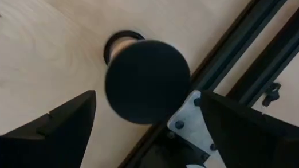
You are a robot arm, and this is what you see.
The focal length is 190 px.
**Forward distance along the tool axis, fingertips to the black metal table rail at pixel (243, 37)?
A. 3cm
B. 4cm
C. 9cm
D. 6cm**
C

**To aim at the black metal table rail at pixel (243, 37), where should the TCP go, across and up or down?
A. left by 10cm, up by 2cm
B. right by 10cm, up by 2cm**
B

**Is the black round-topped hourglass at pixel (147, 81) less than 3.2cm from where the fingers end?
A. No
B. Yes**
B

